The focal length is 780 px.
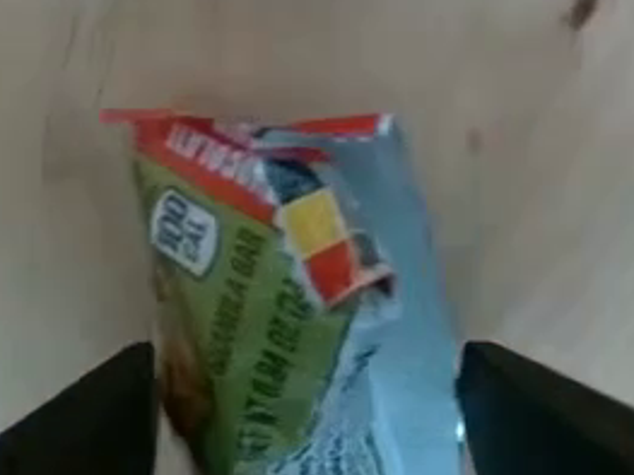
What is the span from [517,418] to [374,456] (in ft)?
0.060

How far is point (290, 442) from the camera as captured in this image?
0.298ft

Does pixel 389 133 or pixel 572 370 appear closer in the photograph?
pixel 389 133

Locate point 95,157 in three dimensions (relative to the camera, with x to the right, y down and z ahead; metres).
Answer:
(-0.029, -0.010, 0.099)

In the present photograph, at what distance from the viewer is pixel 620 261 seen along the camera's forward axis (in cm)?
11.9

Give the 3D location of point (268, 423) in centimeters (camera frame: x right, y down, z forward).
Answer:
(-0.6, 2.1, 9.0)

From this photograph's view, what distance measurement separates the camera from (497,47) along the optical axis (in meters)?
0.100

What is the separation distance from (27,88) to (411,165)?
0.050 meters

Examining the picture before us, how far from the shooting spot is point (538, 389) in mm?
90

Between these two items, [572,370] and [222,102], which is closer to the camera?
[222,102]

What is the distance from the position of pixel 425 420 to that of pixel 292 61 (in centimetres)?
5.0

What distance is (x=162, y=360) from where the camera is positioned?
0.318 ft

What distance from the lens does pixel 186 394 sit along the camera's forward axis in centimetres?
9.3

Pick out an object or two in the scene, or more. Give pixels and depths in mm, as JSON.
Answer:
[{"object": "green bar", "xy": [292, 401], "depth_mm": 88}]

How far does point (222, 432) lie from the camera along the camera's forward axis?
91 mm

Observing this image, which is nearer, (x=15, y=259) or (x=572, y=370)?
(x=15, y=259)

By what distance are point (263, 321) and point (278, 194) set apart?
14 mm

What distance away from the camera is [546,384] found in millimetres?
92
